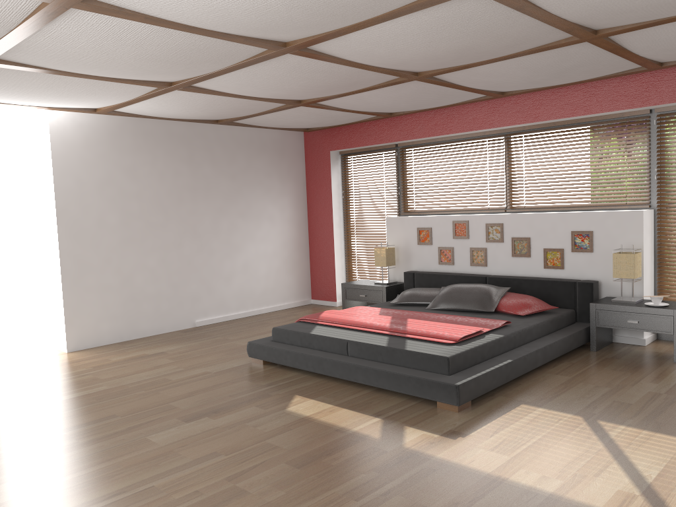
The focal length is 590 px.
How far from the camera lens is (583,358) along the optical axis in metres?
4.86

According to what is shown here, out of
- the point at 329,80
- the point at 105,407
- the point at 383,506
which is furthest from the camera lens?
the point at 329,80

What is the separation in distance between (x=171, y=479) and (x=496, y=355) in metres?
2.49

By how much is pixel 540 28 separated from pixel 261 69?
1914mm

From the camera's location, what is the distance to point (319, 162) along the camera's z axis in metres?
7.99

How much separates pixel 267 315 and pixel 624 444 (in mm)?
5051

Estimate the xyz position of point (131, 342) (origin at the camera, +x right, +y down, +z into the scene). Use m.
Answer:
(-2.21, 0.95, 6.24)

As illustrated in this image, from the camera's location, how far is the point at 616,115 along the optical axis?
5.44 meters

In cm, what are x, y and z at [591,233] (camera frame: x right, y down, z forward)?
(235, -19, 543)

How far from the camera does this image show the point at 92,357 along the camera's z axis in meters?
5.66

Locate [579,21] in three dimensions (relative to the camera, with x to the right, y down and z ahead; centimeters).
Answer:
(142, -137, 346)

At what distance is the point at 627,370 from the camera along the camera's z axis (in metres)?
4.48

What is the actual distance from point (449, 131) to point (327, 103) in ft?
5.01

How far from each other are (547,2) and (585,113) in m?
2.68

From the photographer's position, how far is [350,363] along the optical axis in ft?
14.2

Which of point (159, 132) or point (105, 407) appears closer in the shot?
point (105, 407)

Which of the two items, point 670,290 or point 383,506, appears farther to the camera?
point 670,290

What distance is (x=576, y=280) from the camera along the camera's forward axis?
17.8ft

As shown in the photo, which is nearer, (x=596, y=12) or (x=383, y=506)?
(x=383, y=506)

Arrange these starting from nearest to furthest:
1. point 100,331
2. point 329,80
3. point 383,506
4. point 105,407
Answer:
1. point 383,506
2. point 105,407
3. point 329,80
4. point 100,331

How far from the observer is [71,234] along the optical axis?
591 centimetres

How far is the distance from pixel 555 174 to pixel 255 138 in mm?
3710

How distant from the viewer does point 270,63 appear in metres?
4.12
